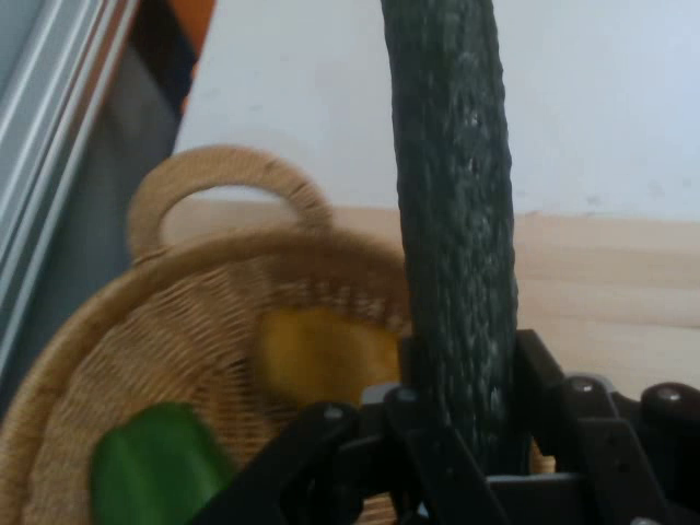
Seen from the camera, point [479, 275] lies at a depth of 15.8 cm.
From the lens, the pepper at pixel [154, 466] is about 31.7 cm away.
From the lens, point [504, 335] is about 16.1 cm away.
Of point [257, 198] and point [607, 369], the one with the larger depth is point [257, 198].
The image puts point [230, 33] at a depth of 51.5 cm.
